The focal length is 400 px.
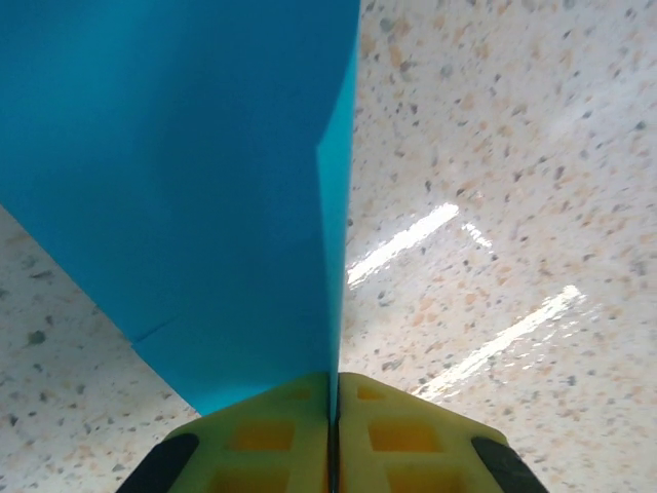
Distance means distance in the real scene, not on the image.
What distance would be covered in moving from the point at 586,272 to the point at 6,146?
148 millimetres

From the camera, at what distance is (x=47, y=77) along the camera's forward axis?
0.07 m

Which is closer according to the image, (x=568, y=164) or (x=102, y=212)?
(x=102, y=212)

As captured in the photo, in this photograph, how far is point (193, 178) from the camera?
0.09 meters

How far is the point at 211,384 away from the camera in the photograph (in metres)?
0.10

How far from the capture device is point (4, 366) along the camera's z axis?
9.1cm

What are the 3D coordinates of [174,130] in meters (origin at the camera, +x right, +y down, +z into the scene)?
(-0.032, -0.024, 0.082)

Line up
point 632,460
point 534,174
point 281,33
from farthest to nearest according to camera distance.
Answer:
point 632,460 → point 534,174 → point 281,33

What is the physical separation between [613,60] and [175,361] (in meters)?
0.13

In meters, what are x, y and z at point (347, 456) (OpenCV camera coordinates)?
(0.003, 0.031, 0.058)

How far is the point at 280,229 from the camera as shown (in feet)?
0.31

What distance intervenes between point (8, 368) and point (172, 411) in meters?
0.04

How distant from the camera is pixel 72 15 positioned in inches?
2.90

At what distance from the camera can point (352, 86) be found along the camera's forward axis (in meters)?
0.09

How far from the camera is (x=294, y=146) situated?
0.09 m

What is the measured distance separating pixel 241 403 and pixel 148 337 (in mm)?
36

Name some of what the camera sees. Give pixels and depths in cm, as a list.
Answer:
- teal paper plane (205, 185): 8.7 cm

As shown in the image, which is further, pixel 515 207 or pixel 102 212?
pixel 515 207
